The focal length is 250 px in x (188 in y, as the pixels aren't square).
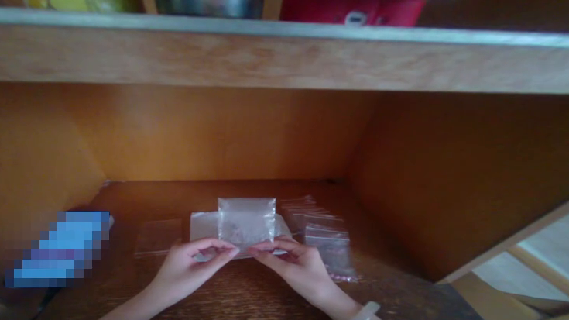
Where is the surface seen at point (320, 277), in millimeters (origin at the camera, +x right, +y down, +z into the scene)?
(42, 174, 253)

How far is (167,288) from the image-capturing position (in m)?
0.219

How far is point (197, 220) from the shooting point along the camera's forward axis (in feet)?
1.367

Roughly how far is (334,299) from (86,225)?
1.211 feet

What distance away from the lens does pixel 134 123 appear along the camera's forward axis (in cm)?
46.4

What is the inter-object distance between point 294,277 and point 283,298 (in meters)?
0.073

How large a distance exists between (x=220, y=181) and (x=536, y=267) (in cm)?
61.4

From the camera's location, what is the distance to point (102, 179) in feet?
1.596

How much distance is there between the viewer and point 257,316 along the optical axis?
250mm

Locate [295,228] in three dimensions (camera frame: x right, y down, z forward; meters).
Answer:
(0.020, 0.161, 0.426)

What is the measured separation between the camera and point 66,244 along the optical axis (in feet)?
0.905

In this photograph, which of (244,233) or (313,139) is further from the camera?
(313,139)

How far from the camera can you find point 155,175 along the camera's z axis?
53.8cm

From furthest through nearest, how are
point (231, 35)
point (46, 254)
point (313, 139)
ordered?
point (313, 139)
point (46, 254)
point (231, 35)

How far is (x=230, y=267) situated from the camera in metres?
0.316

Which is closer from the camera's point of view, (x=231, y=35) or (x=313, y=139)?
(x=231, y=35)

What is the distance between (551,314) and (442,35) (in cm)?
60.9

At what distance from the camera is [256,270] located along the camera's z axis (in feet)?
1.037

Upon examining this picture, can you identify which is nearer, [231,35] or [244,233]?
[231,35]

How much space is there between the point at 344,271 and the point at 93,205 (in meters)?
0.492

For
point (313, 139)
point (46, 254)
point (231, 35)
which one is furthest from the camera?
point (313, 139)

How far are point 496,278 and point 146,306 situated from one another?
1.982 ft

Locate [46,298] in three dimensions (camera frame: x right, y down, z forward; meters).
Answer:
(-0.284, 0.216, 0.215)
